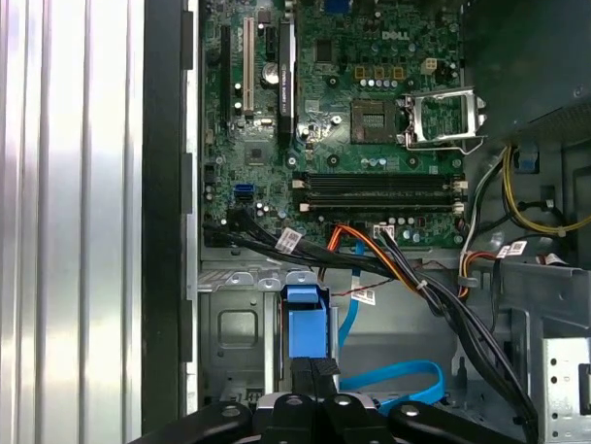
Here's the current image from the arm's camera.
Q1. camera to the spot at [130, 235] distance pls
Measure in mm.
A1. Around 361 millimetres

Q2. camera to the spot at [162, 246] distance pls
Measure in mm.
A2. Around 191 millimetres

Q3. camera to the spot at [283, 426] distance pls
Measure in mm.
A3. Around 96 millimetres

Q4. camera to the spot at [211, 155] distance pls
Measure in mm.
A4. Around 351 millimetres

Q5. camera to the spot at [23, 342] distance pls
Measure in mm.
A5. Around 349 millimetres

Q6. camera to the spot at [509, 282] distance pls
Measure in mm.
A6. Around 298 millimetres

